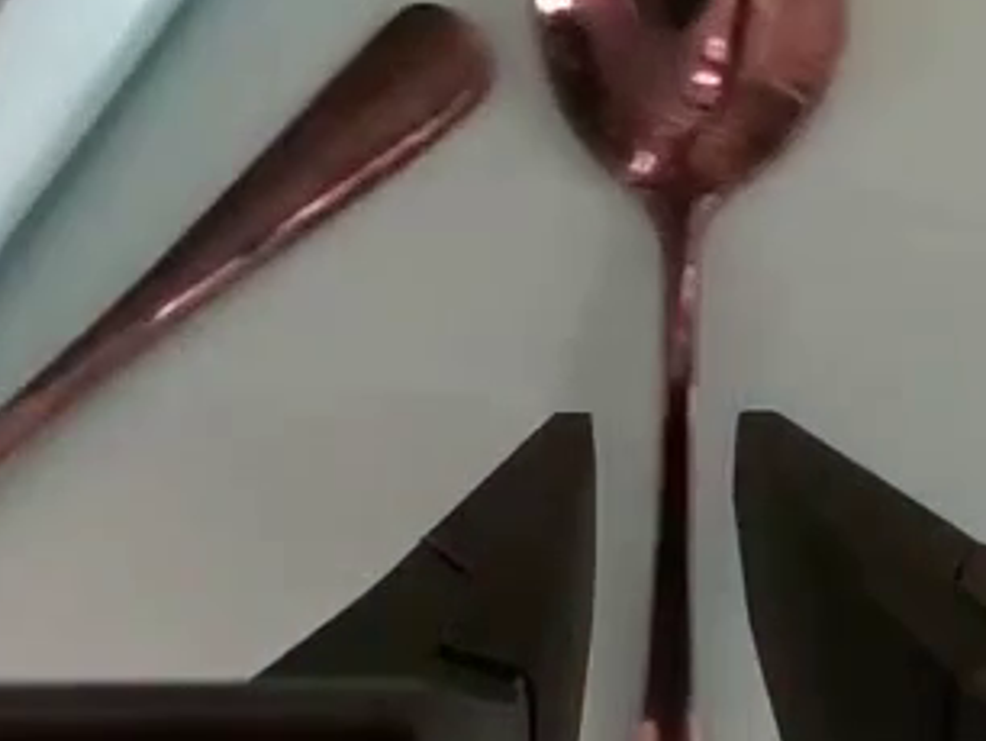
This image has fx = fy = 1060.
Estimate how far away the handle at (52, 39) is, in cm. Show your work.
Physical span: about 1.9 cm
Opposite edges: (1, 10), (121, 79)
Span in pixels = sqrt((121 - 1)^2 + (79 - 10)^2) = 138 px
Distance from the camera = focal length * physical span / span in pixels = 1060 * 1.9 / 138 = 14.6 cm
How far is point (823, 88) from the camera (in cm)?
13.1
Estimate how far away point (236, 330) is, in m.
0.14
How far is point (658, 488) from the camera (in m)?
0.13
